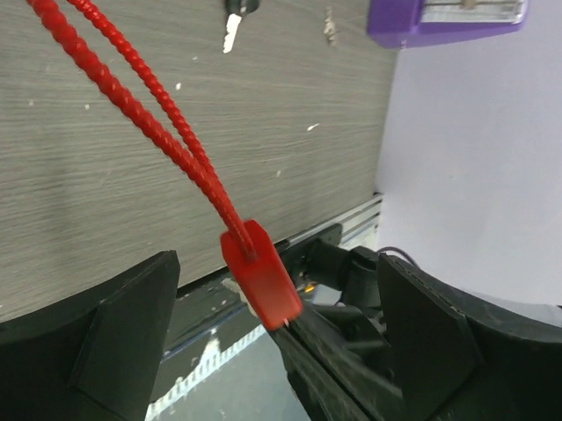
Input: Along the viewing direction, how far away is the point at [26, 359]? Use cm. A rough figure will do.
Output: approx. 6 centimeters
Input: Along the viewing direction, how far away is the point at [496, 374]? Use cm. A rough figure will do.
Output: approx. 6 centimeters
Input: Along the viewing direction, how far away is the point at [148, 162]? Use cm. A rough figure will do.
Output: approx. 31 centimeters
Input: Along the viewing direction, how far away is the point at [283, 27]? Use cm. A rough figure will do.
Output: approx. 41 centimeters
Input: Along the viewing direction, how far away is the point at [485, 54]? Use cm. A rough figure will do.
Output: approx. 66 centimeters
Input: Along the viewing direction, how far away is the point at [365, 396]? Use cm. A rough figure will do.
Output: approx. 17 centimeters
